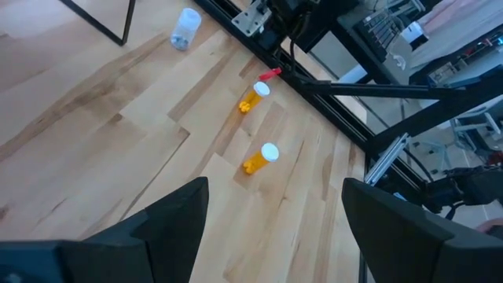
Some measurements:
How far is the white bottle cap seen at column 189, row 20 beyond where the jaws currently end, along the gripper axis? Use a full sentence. The axial distance from the jaws to the white bottle cap seen at column 189, row 20 is 13.5 in.
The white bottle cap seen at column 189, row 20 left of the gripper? Yes.
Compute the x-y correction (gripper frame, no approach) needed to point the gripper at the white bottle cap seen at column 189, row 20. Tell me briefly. It's 4.4 in to the left and 4.0 in up.
